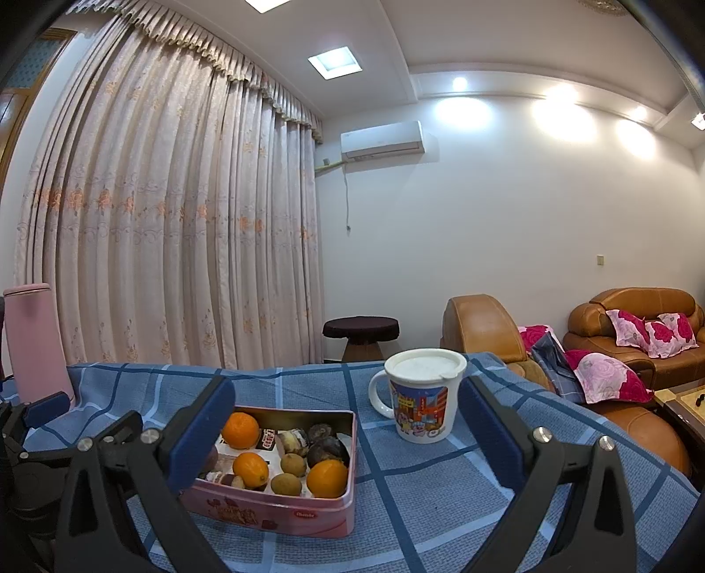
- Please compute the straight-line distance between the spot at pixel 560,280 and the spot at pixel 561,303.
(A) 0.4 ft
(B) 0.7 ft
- (B)
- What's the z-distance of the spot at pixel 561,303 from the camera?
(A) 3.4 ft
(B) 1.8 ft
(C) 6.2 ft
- (C)
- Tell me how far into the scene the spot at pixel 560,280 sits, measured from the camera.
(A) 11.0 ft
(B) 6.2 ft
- (B)
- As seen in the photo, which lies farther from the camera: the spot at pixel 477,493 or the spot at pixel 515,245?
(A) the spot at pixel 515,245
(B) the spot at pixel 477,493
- (A)
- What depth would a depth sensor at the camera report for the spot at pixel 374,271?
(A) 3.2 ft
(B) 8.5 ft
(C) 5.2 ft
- (B)
